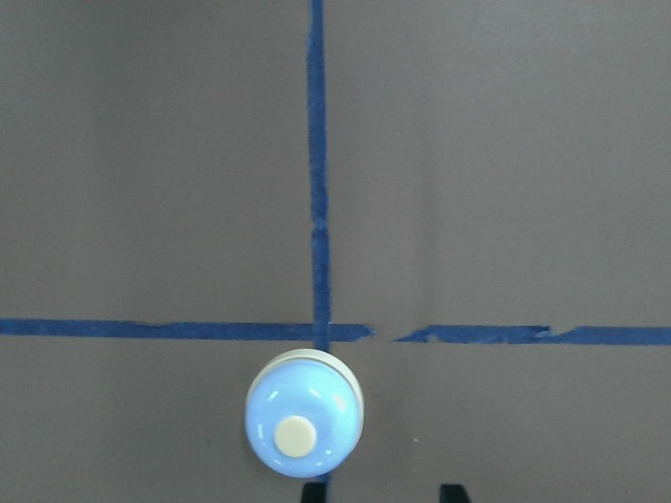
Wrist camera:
From the viewpoint of this photo, pixel 476,389 is 10.7 in away.
The photo places pixel 27,383 at a depth of 11.4 in.
From where the picture was taken, pixel 59,406 is about 11.4 in away.
Seen from the camera, pixel 364,393 lies at a depth of 10.8 in.
